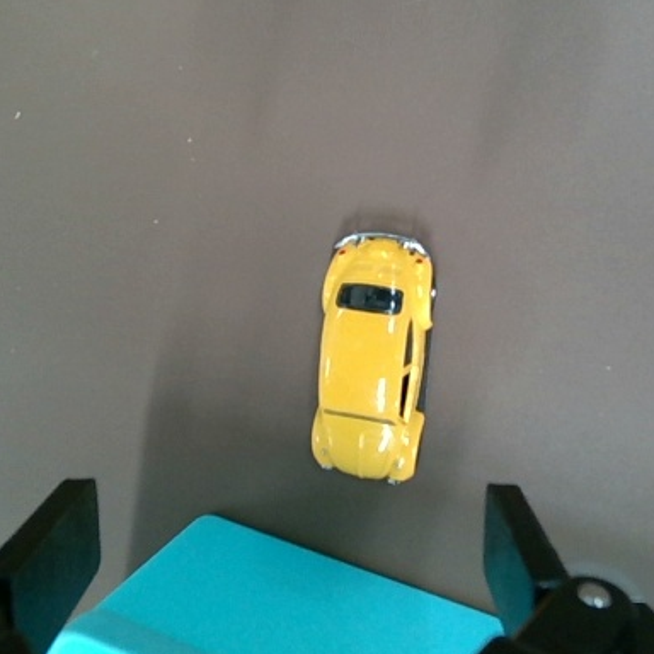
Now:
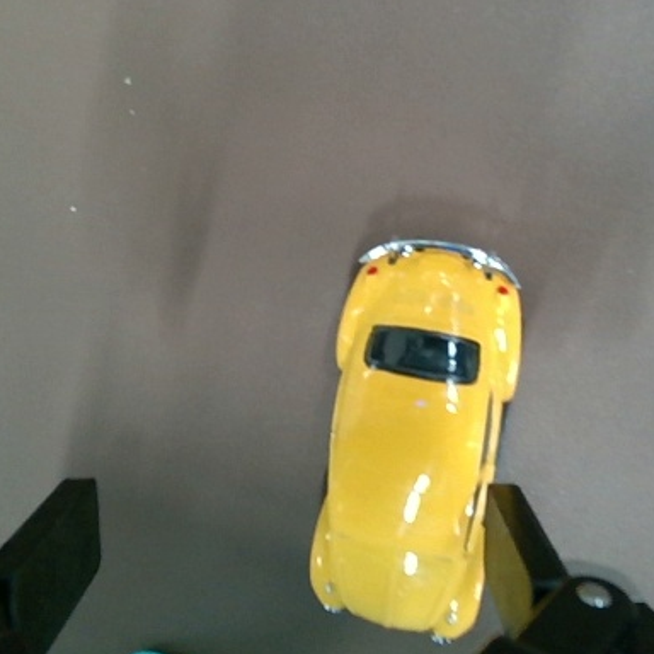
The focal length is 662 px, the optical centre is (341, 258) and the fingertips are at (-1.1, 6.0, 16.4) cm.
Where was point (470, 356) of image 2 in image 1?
[398, 299]
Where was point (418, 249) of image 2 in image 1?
[369, 238]
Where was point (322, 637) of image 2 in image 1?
[324, 494]
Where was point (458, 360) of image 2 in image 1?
[395, 303]
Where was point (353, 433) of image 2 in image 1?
[332, 351]
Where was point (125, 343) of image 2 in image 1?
[188, 311]
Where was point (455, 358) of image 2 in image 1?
[394, 302]
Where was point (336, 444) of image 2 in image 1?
[323, 359]
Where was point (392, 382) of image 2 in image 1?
[353, 316]
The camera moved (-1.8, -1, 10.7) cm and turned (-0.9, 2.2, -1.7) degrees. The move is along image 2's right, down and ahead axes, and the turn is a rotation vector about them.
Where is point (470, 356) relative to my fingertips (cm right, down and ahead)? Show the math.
In image 1: (398, 299)
Lens distortion: small
With the camera's turn undone = (398, 299) rotated by (0.9, -2.2, 1.7) degrees = (371, 290)
Disparity in x = 371 - 470 = -99 px
Pixels from centre = 371 - 341 = 30 px
Depth = (focal length * move right - pixels from centre * move ahead) / disparity = (662 * (-1.8) - 30 * 10.7) / (-99) = (-1191.6 - 321) / (-99) = -1512.6 / (-99) = 15.3 cm
Right of the camera = (x - centre x) * depth / focal length = (470 - 341) * 15.3 / 662 = 3.0 cm
Down from the camera = (y - centre y) * depth / focal length = (356 - 258) * 15.3 / 662 = 2.3 cm
Offset = (right, down, depth) - fingertips = (3.0, 2.3, 15.3) - (-1.1, 6.0, 16.4) = (4.1, -3.7, -1.1) cm
Between the fingers? no
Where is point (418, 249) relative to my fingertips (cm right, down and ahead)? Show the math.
In image 1: (369, 238)
Lens distortion: small
With the camera's turn undone = (369, 238) rotated by (0.9, -2.2, 1.7) degrees = (344, 228)
Disparity in x = 344 - 418 = -74 px
Pixels from centre = 344 - 341 = 3 px
Depth = (focal length * move right - pixels from centre * move ahead) / disparity = (662 * (-1.8) - 3 * 10.7) / (-74) = (-1191.6 - 32.1) / (-74) = -1223.7 / (-74) = 16.5 cm
Right of the camera = (x - centre x) * depth / focal length = (418 - 341) * 16.5 / 662 = 1.9 cm
Down from the camera = (y - centre y) * depth / focal length = (249 - 258) * 16.5 / 662 = -0.2 cm
Offset = (right, down, depth) - fingertips = (1.9, -0.2, 16.5) - (-1.1, 6.0, 16.4) = (3.0, -6.2, 0.1) cm
Between the fingers? no
